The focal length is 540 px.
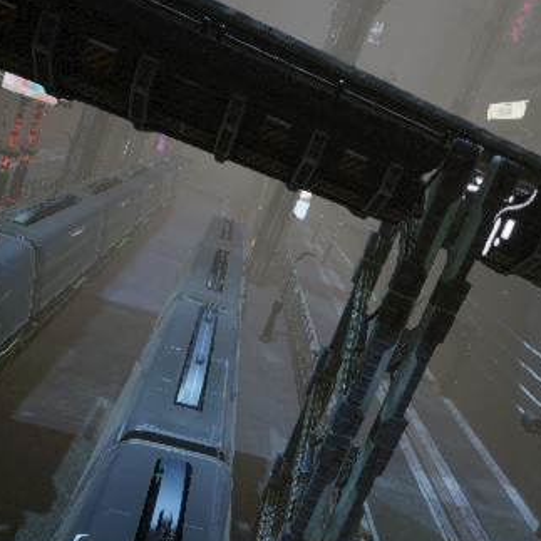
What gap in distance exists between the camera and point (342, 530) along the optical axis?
35.8 ft

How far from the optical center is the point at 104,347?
2649 centimetres

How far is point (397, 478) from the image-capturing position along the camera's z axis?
845 inches

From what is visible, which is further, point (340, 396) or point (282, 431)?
point (282, 431)

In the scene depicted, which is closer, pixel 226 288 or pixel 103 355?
pixel 226 288

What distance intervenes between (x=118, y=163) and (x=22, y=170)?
2406 cm

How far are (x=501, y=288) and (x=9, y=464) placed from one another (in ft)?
84.2

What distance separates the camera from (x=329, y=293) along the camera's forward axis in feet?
153

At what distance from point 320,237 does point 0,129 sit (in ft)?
129

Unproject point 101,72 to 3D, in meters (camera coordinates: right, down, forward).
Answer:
(-2.40, -2.94, 8.49)

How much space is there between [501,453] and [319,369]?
1811cm

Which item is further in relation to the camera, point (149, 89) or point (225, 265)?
point (225, 265)

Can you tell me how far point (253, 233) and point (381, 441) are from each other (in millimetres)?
50627

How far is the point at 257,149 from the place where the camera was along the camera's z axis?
9.04 metres

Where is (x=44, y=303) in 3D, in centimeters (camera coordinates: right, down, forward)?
(-784, 119, 2106)

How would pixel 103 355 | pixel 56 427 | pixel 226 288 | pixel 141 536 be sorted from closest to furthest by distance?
pixel 141 536 → pixel 56 427 → pixel 226 288 → pixel 103 355

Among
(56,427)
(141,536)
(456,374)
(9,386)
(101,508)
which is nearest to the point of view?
(141,536)

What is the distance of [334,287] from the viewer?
163 ft

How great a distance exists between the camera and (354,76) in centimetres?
790

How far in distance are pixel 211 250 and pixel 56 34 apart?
732 inches

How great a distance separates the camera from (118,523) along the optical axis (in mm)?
9302

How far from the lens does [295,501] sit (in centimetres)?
1155

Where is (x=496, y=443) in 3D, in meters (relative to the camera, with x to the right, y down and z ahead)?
(11.87, 9.01, 26.40)
